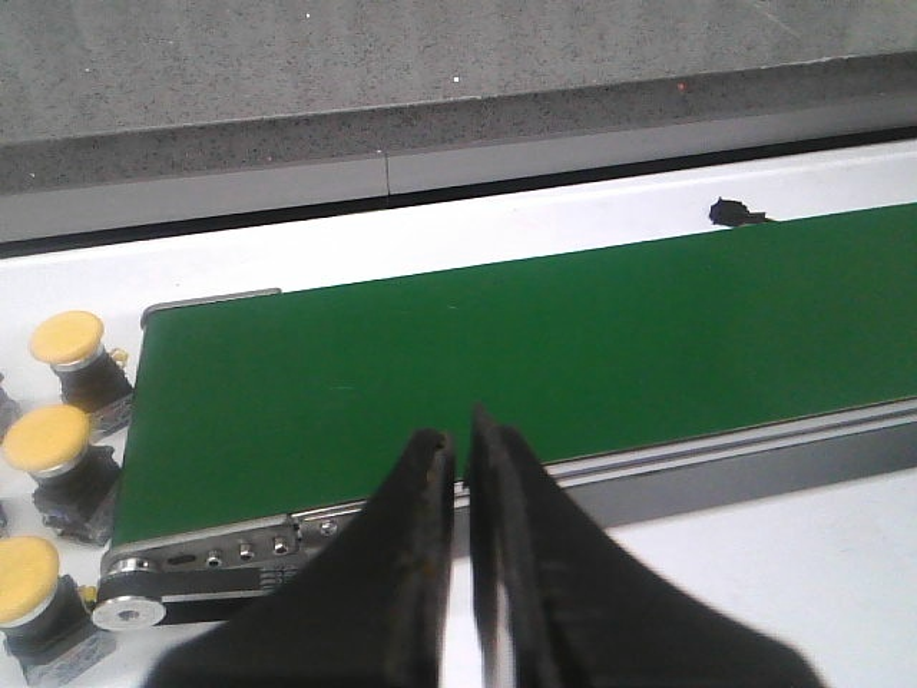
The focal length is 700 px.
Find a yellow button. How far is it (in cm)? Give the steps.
Position in the image: (68, 337)
Endpoints: (32, 337), (101, 337)
Apparent size = 101 − 32 = 69 px
Actual size ≈ 3.6 cm
Distance = focal length × actual size / apparent size = 700 × 3.6 / 69 = 36.5 cm
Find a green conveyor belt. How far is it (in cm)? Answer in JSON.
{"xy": [281, 402], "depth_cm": 36.2}
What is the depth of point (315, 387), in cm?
36.8
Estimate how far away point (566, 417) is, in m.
0.353
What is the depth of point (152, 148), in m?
0.519
